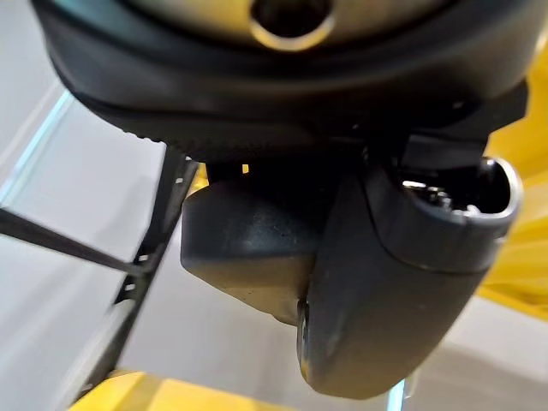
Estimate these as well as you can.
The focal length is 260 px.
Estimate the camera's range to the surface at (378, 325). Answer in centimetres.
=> Approximately 6.5 cm.
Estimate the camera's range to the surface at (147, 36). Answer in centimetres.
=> Approximately 4.2 cm.
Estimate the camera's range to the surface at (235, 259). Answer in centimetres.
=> Approximately 8.3 cm.
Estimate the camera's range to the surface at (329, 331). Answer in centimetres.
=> Approximately 7.4 cm.
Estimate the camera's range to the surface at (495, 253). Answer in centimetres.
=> Approximately 5.2 cm.
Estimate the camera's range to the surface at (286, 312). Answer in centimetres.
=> Approximately 10.9 cm.
